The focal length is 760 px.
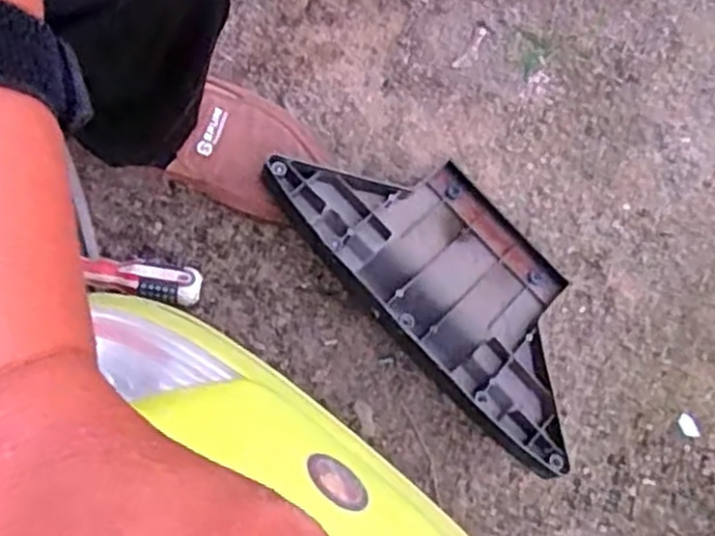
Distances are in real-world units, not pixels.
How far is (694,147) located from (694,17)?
126mm

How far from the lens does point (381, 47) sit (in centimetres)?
71.6

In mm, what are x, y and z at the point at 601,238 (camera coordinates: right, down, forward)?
(220, -27, 688)

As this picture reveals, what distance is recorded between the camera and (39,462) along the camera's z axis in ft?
0.443

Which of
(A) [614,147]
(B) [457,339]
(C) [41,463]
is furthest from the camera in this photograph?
(A) [614,147]

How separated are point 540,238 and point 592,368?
12.4 cm

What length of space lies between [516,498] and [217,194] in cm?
36.4

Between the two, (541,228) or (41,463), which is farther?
(541,228)

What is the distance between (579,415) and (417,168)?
260 mm

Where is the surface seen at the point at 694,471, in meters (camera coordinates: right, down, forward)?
(0.289, 0.175, 0.655)

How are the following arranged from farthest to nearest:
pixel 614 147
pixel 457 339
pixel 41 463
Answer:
pixel 614 147 → pixel 457 339 → pixel 41 463

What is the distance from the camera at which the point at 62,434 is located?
141mm

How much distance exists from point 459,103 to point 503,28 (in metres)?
0.083

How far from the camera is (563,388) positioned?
0.667 metres

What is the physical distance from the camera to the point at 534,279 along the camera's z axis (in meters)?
0.670

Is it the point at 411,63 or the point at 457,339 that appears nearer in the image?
the point at 457,339

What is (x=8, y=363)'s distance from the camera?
0.147m

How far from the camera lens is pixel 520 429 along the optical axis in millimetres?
614

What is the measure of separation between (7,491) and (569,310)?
1.975 feet

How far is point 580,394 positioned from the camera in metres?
0.665

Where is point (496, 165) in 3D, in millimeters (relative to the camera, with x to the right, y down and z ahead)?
(127, -94, 697)

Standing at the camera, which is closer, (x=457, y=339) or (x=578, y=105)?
(x=457, y=339)

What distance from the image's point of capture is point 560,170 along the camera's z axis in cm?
69.6
